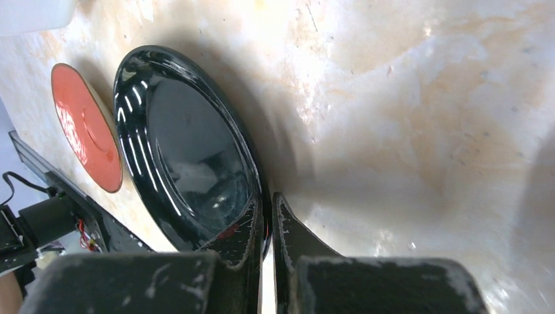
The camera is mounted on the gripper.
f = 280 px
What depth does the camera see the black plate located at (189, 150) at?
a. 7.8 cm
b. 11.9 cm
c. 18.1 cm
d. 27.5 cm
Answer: c
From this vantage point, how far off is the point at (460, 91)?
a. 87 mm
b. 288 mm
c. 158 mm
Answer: a
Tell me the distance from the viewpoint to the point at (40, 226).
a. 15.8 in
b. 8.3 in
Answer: a
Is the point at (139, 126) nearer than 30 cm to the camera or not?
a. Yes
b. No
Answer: a
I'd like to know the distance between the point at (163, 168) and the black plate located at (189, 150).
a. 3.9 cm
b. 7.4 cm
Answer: a
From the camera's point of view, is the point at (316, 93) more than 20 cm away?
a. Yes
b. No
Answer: b
